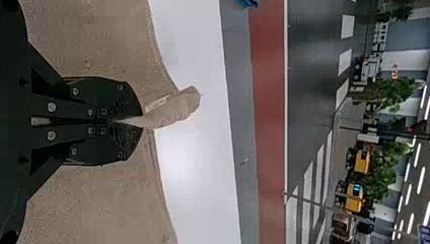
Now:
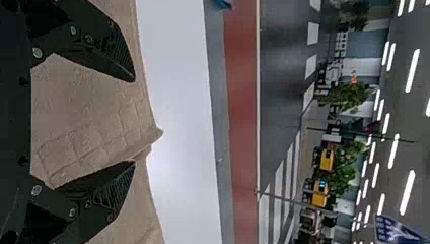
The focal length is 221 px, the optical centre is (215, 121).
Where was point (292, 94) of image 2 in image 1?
[323, 91]
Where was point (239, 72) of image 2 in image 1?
[266, 70]
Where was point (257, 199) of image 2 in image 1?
[284, 202]
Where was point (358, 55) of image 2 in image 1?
[400, 47]
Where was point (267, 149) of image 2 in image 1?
[295, 150]
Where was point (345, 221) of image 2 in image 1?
[384, 228]
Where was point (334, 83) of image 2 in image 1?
[371, 79]
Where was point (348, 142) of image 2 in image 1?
[387, 143]
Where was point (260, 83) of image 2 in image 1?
[288, 81]
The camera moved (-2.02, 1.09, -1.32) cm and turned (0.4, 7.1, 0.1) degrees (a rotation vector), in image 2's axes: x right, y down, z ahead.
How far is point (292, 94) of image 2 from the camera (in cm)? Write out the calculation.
Match in image 1: (323, 91)
Lens distortion: small
Without the rotation = (323, 91) rotated by (-0.4, -7.1, -0.1) degrees = (291, 94)
Shift in x = 291 - 292 = -1 px, too small to triangulate
Depth by eye ≈ 500.3 cm
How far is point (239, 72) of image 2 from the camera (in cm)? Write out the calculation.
Match in image 1: (266, 70)
Lens distortion: small
Without the rotation = (266, 70) rotated by (-0.4, -7.1, -0.1) degrees = (238, 73)
Shift in x = 238 - 239 = -1 px, too small to triangulate
Depth by eye ≈ 255.6 cm
